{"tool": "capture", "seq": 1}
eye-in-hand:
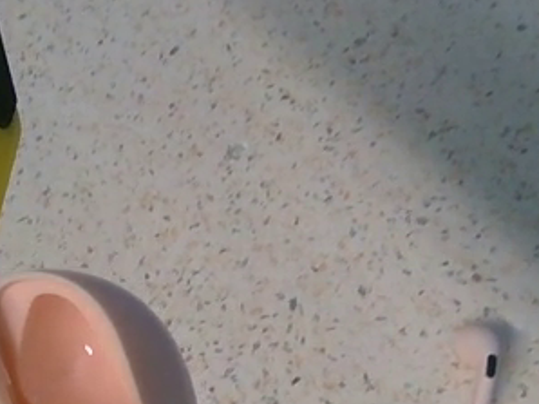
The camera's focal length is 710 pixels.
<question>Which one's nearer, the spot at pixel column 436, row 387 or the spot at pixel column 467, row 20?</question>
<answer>The spot at pixel column 436, row 387</answer>
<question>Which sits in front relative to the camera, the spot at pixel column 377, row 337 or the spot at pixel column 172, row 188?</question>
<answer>The spot at pixel column 377, row 337</answer>
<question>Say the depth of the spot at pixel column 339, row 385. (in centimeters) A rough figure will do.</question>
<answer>~26 centimetres</answer>
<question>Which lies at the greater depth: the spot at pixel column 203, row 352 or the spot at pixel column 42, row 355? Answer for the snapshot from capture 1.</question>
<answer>The spot at pixel column 203, row 352</answer>
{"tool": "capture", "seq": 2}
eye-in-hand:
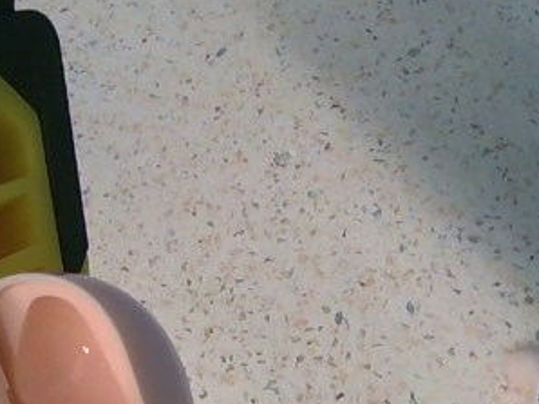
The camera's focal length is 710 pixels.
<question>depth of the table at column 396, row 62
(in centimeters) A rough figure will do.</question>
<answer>~31 centimetres</answer>
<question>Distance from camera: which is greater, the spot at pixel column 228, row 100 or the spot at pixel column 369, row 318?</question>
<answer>The spot at pixel column 228, row 100</answer>
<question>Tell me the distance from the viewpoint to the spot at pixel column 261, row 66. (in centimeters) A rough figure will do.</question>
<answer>~33 centimetres</answer>
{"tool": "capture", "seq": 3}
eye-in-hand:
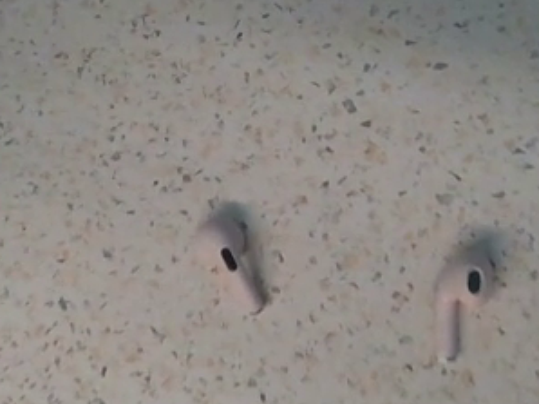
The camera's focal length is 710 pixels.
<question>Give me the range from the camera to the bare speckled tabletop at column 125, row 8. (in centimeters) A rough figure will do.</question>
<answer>~25 centimetres</answer>
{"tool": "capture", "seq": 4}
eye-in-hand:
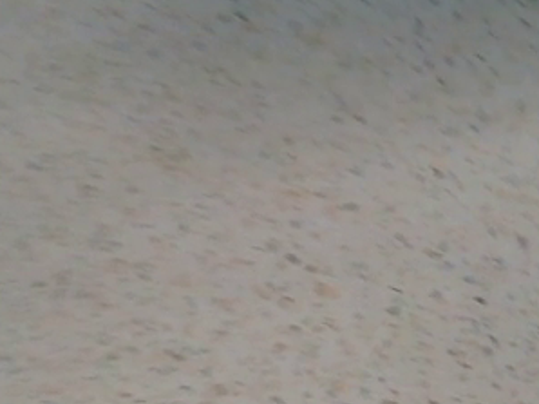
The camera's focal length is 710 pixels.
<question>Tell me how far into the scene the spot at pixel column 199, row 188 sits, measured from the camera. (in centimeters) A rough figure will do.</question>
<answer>~28 centimetres</answer>
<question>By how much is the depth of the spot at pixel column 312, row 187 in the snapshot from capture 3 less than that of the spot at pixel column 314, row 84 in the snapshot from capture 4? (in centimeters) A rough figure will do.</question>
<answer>4 centimetres</answer>
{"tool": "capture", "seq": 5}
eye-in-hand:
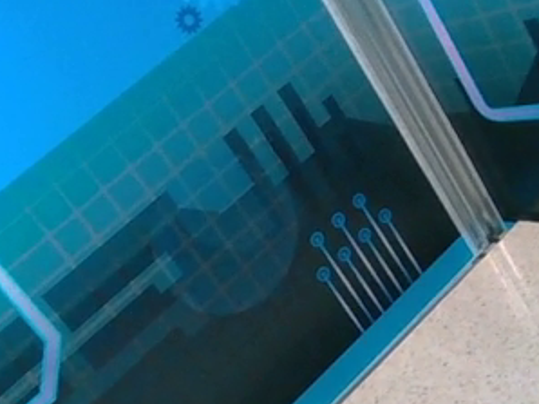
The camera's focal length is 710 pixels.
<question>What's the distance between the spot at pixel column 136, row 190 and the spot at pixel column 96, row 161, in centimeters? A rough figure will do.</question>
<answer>~5 centimetres</answer>
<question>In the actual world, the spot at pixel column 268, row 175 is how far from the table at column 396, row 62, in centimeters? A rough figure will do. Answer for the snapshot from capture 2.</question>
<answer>~7 centimetres</answer>
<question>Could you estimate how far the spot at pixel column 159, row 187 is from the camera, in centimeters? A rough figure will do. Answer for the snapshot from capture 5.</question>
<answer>~76 centimetres</answer>
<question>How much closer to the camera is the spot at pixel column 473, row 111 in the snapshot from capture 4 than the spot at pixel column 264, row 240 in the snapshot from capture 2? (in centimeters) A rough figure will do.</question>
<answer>4 centimetres</answer>
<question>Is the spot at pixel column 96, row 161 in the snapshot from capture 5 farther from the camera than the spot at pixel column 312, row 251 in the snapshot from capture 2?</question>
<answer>Yes</answer>
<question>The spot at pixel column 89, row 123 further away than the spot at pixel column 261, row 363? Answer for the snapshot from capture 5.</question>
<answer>No</answer>
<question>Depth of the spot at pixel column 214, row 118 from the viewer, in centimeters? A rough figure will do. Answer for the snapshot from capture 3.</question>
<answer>~24 centimetres</answer>
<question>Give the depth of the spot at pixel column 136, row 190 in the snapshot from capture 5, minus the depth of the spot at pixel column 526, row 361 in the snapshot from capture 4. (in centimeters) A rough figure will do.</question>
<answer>51 centimetres</answer>
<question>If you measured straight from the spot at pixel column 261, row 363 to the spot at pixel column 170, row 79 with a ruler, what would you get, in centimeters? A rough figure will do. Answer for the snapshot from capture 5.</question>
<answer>~34 centimetres</answer>
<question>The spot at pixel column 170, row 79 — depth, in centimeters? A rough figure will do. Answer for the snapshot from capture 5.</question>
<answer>~76 centimetres</answer>
